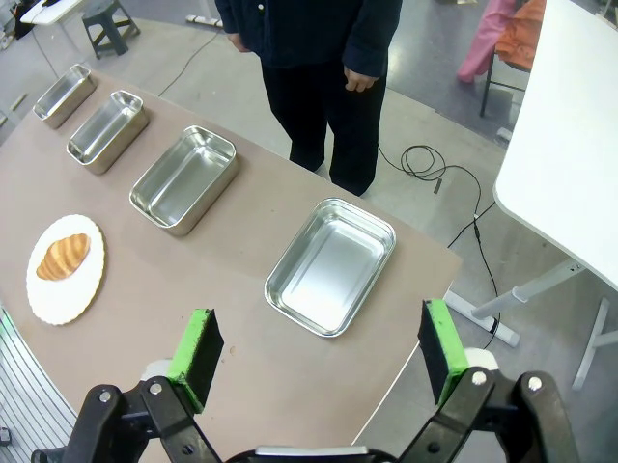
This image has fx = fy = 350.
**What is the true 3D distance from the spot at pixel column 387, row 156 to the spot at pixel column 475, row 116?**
0.62 m

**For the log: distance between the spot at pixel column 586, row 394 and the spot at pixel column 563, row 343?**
0.30 m

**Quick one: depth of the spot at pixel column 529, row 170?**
0.58 m

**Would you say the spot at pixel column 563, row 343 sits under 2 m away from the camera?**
Yes

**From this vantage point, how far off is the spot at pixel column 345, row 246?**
0.54 m

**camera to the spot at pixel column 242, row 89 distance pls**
1.93 m

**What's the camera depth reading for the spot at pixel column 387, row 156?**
1.67 m

